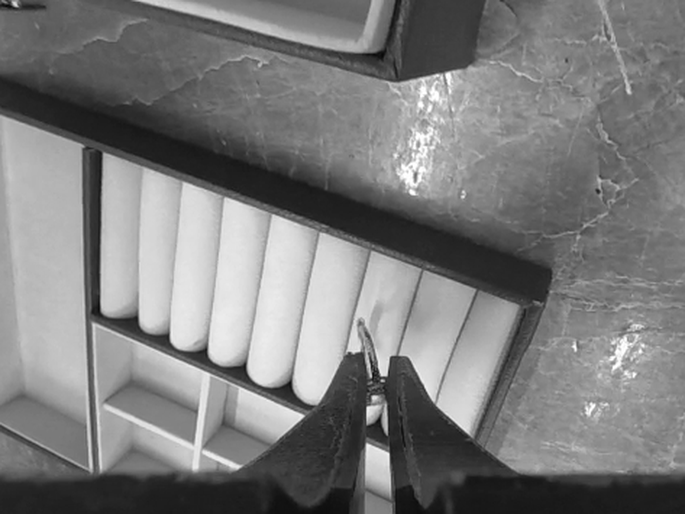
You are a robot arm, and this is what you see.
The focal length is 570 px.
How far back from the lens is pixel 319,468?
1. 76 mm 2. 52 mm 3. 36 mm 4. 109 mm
1. 76 mm

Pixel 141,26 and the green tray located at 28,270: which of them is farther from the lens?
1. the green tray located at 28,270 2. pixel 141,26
1. the green tray located at 28,270

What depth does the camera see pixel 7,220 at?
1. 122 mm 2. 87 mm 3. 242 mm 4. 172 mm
3. 242 mm

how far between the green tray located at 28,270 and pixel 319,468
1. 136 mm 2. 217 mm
2. 217 mm

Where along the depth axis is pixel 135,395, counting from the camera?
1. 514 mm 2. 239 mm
2. 239 mm

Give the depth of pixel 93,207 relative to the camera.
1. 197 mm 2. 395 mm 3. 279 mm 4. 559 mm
1. 197 mm

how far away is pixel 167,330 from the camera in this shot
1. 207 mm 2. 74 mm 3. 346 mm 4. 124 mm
1. 207 mm

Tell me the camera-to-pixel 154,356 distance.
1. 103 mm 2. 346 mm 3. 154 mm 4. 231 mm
4. 231 mm

